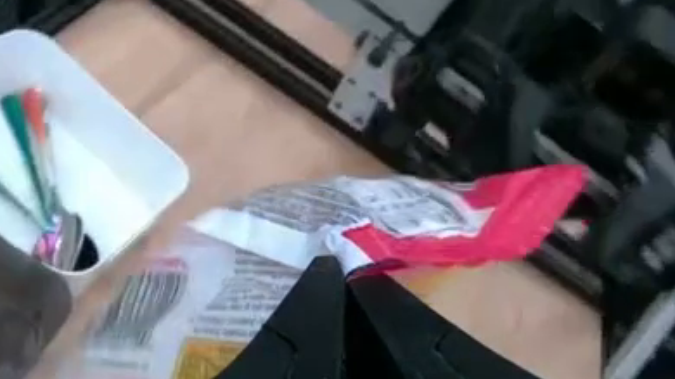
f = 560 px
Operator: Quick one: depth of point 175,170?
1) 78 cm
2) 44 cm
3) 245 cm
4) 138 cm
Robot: 2
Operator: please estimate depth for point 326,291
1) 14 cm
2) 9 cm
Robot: 2
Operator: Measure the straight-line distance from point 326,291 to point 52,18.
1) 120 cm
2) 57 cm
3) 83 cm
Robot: 2
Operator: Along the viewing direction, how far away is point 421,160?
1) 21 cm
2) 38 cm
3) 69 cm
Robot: 3
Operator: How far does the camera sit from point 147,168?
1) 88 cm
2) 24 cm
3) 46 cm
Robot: 3
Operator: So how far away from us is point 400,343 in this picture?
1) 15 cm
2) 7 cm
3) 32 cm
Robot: 2
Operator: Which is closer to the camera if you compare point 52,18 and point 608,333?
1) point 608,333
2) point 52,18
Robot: 2
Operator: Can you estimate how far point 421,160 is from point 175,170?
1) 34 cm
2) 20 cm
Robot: 1
